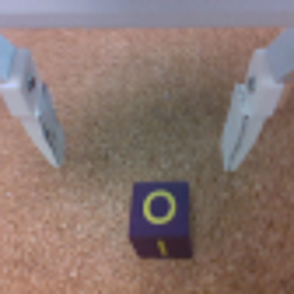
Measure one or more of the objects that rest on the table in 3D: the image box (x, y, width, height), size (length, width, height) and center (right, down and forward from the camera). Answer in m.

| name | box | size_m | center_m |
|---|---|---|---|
| purple cube | [130, 182, 62, 77] | [0.037, 0.036, 0.036] | [0.011, 0.047, 0.230] |

